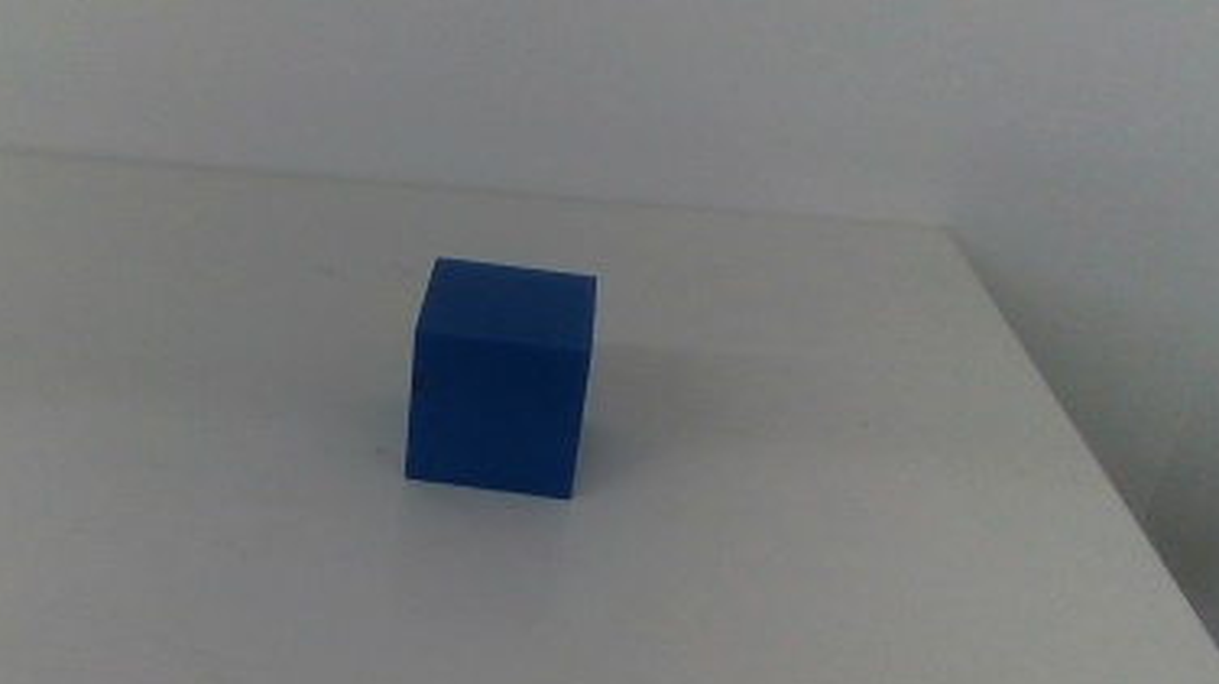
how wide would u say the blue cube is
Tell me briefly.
roughly 0.049 meters

